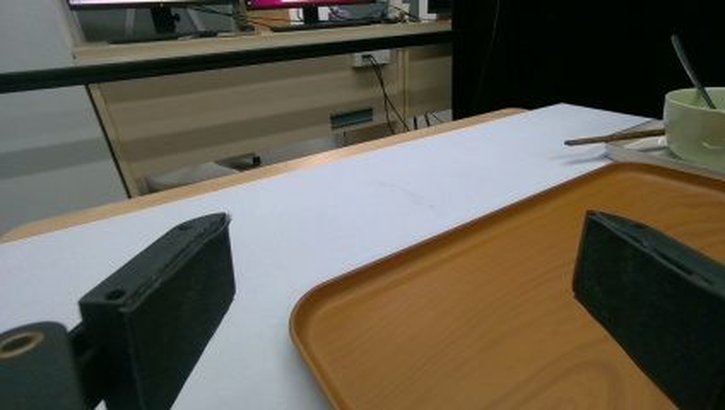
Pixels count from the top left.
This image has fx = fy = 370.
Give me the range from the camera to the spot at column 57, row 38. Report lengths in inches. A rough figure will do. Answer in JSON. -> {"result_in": 39}
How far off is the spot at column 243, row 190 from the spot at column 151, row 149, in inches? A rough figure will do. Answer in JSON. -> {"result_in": 41}
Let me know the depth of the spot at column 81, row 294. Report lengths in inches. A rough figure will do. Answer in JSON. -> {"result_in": 10}
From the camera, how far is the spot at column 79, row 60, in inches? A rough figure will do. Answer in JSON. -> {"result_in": 41}
